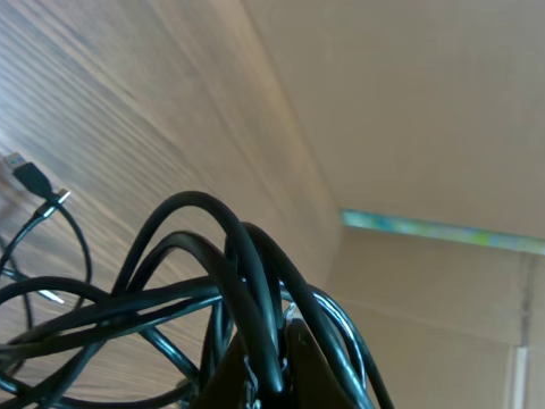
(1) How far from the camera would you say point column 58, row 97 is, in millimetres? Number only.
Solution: 347
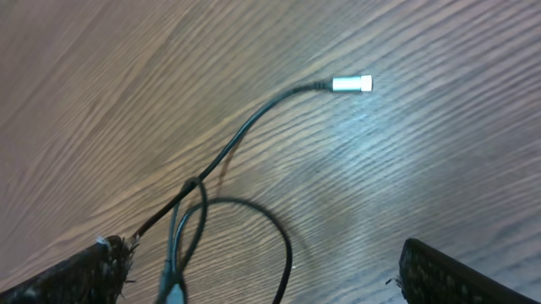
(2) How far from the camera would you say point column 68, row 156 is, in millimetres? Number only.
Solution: 351
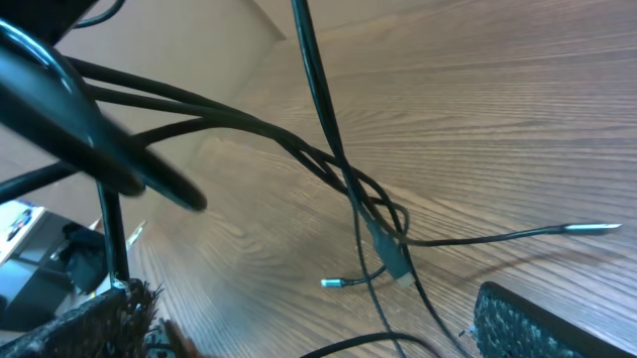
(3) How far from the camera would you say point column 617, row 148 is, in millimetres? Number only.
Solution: 297
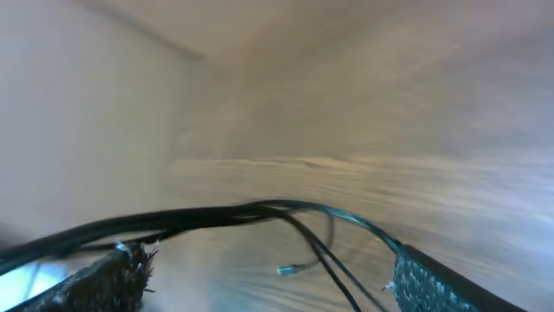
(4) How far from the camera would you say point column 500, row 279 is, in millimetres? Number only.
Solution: 214
